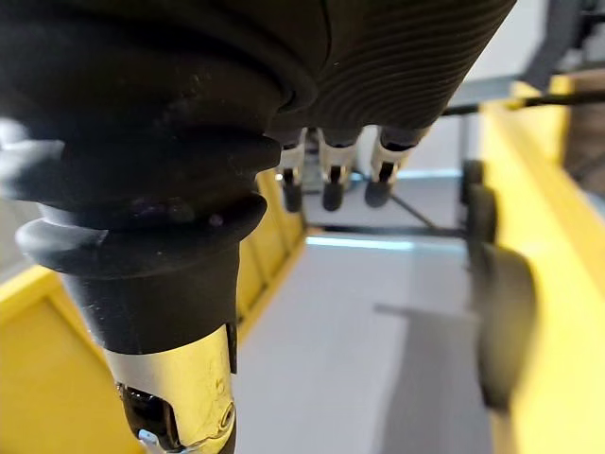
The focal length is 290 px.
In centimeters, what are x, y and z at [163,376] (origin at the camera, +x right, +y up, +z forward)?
(-3.4, -3.5, 7.2)

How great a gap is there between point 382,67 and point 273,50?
0.109ft

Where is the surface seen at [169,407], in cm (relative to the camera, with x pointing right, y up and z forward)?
(-3.4, -4.5, 7.6)

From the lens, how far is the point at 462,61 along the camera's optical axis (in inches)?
2.81

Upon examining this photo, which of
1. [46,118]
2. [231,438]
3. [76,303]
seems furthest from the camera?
[231,438]

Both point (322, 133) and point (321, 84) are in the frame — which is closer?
point (321, 84)

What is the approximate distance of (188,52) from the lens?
0.045m

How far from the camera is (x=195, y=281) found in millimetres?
66

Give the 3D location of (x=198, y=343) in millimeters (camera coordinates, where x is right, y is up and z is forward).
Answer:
(-25, -27, 73)

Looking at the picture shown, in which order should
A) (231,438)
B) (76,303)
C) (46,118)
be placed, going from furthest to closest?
(231,438) > (76,303) > (46,118)

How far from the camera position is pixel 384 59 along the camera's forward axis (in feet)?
0.227

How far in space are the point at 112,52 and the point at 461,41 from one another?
0.072 metres

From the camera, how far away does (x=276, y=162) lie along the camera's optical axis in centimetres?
7.5

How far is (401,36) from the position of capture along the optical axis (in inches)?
2.46

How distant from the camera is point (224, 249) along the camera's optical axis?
65 millimetres

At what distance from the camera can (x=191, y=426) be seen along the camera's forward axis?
0.081m

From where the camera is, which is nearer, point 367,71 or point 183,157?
point 183,157

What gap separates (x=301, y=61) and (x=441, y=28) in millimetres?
33

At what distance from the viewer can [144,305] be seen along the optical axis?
6.3 cm

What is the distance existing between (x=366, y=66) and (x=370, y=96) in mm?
12

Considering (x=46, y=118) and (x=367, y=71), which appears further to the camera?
(x=367, y=71)
